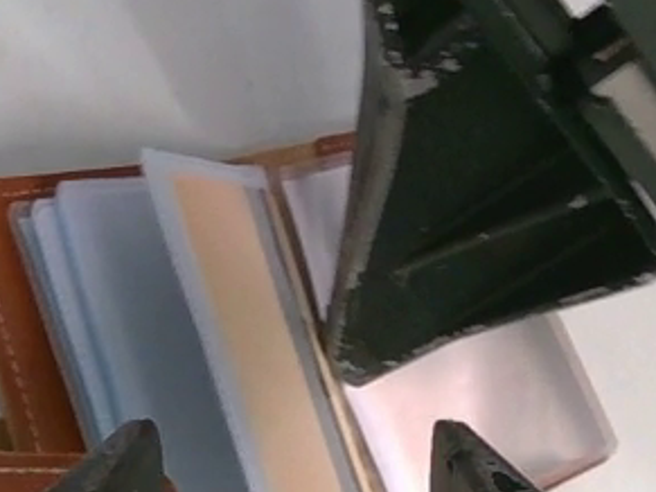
How far into the scene is the spot at pixel (654, 475), counting from the camera?
A. 20 cm
B. 14 cm
C. 29 cm
C
How far into the scene is the spot at pixel (332, 53), counting from the camera?
A. 26 cm
B. 15 cm
C. 8 cm
D. 5 cm
A
How far into the scene is the spot at pixel (282, 204), counting from the camera?
A. 22 cm
B. 45 cm
C. 11 cm
A
How far into the scene is the spot at pixel (483, 143), counting from the camera?
A. 34 cm
B. 18 cm
B
How far into the scene is the spot at pixel (194, 21), counting from the camera?
A. 41 cm
B. 71 cm
C. 24 cm
D. 14 cm
C
How far into the scene is the spot at pixel (109, 418), counting from the camera?
A. 4 cm
B. 2 cm
C. 18 cm
D. 9 cm
C
For this image, determine the depth of the spot at pixel (3, 32).
A. 21 cm
B. 12 cm
C. 60 cm
D. 35 cm
A
Find the distance between the spot at pixel (483, 143) and the spot at pixel (194, 21).
A. 19 cm
B. 9 cm
B
